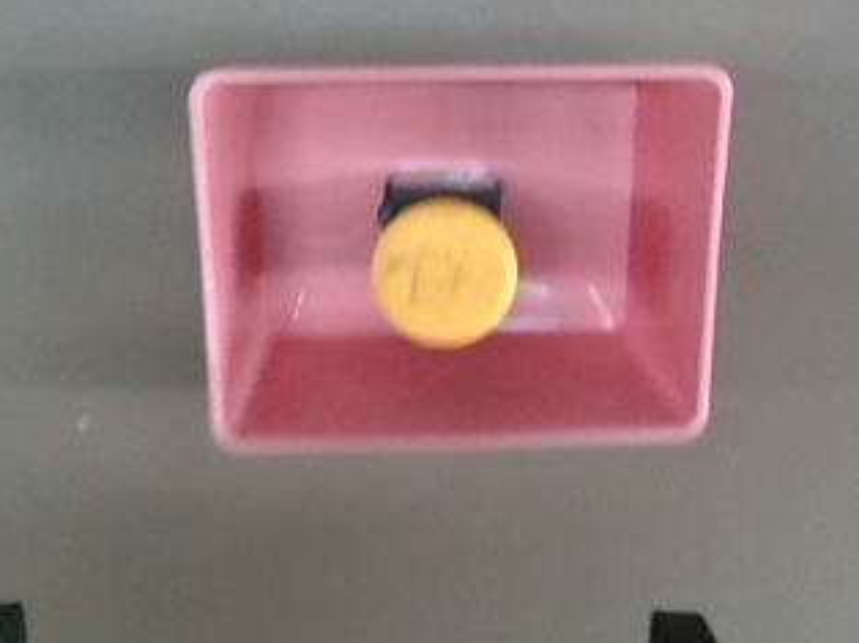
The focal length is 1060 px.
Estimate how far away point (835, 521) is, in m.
0.400
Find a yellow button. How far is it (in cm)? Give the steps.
Pixel: (441, 280)
Edges: (444, 198), (444, 348)
Apparent span = 348 - 198 = 150 px
Physical span ≈ 4.0 cm
Distance from the camera = focal length · physical span / apparent span = 1060 · 4.0 / 150 = 28.3 cm
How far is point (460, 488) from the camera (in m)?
0.388
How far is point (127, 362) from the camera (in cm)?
36.9
